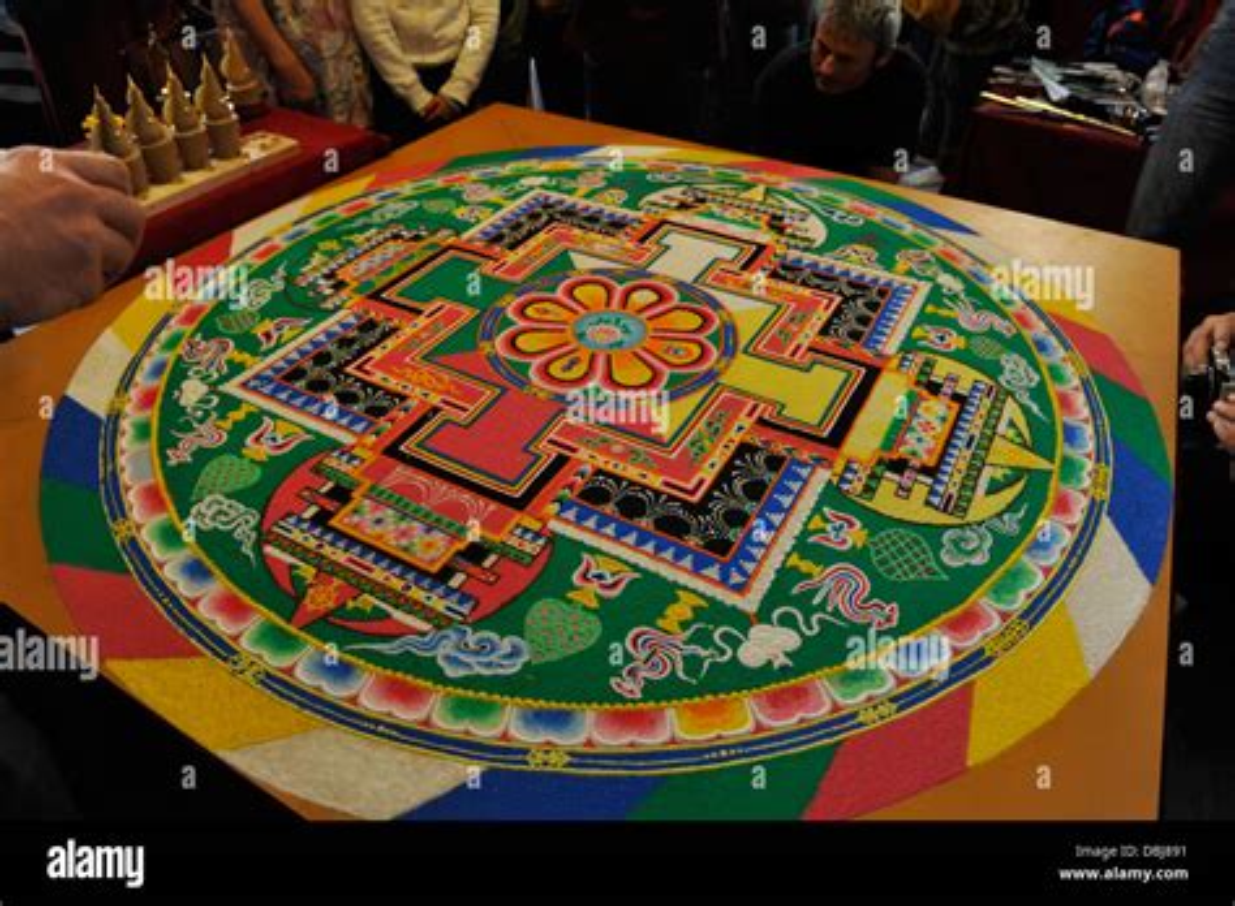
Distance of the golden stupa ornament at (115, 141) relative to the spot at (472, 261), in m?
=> 0.513
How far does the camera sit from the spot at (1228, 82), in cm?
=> 234.7
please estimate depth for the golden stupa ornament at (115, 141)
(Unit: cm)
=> 201.3
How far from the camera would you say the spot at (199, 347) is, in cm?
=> 176.0
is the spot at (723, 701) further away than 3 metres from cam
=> no
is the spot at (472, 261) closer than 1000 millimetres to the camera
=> no
